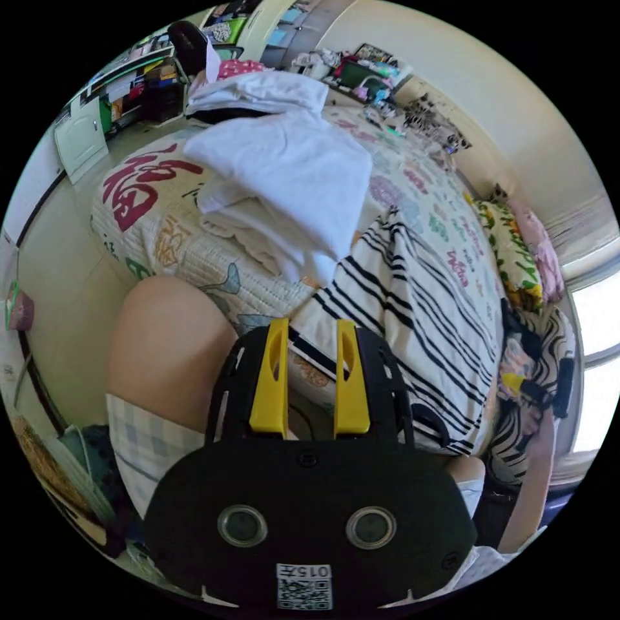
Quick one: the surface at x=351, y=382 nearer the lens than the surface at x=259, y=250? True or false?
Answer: true
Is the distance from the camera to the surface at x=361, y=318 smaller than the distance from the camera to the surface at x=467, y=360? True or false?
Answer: true
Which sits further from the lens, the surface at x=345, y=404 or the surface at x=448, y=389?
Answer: the surface at x=448, y=389
